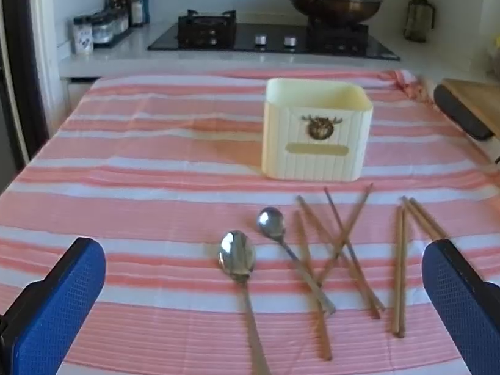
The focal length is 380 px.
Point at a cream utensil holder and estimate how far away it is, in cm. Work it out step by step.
Position in the image: (318, 123)
Opposite edges: (263, 127), (368, 134)
Span in the image = sqrt((368 - 263)^2 + (134 - 127)^2) = 105 px
Actual span: about 15.7 cm
Depth = focal length * actual span / span in the image = 380 * 15.7 / 105 = 56.8 cm
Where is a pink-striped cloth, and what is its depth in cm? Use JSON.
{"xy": [151, 169], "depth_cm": 59.2}
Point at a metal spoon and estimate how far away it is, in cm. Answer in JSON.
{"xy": [236, 254], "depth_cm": 41.4}
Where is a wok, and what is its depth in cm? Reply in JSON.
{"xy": [338, 7], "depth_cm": 108.4}
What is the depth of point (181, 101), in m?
0.851
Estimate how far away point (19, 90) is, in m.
0.906
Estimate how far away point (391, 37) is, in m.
1.405
